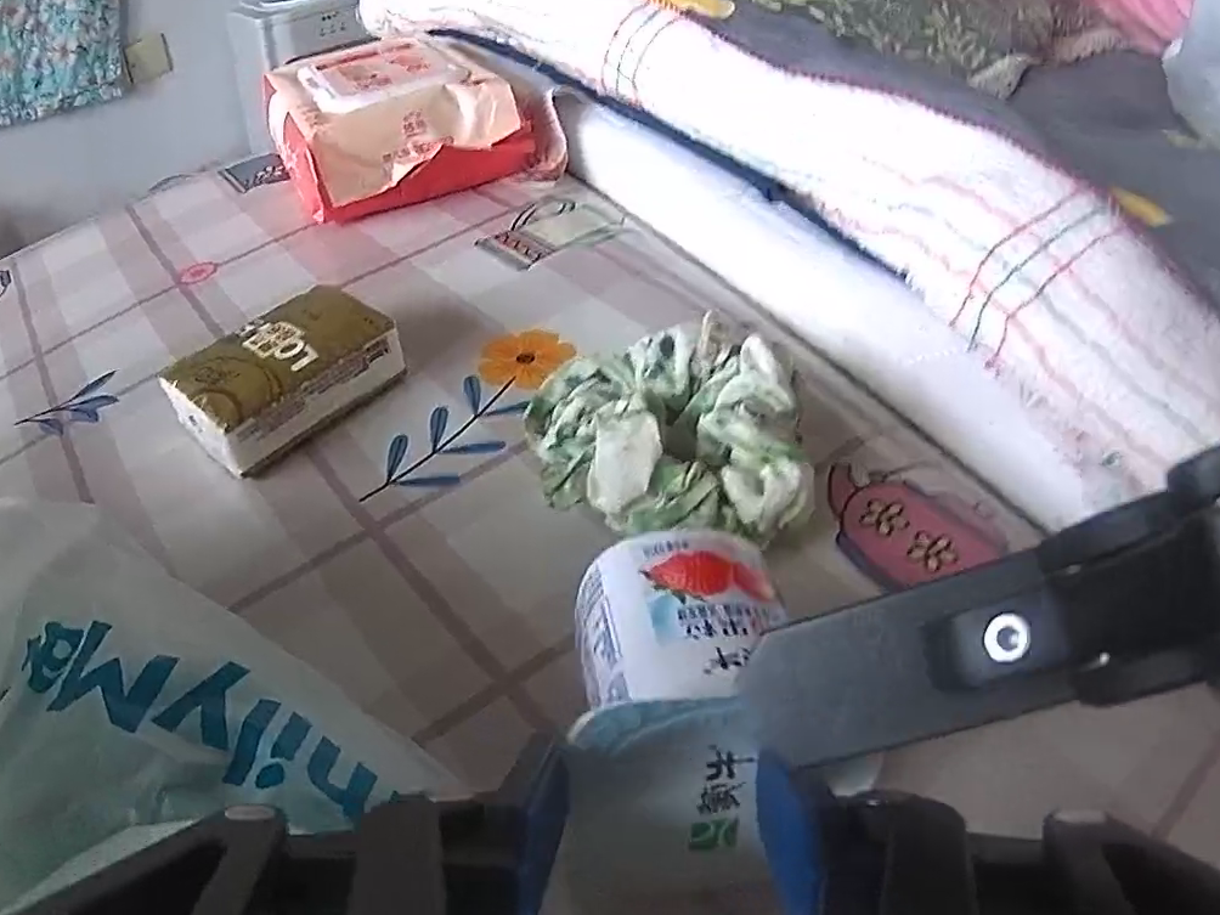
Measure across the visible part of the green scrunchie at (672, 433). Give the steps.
Real size ~ 7.8 cm
Opposite edges: (544, 493), (801, 411)
Apparent size = sqrt((801 - 544)**2 + (493 - 411)**2) = 270 px
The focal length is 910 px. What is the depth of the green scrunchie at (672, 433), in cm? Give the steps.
Depth = focal length * real size / apparent size = 910 * 7.8 / 270 = 26.3 cm
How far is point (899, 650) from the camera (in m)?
0.104
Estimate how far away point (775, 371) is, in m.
0.260
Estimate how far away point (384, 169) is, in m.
0.400
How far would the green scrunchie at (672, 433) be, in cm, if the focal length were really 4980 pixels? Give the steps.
Depth = focal length * real size / apparent size = 4980 * 7.8 / 270 = 143.9 cm
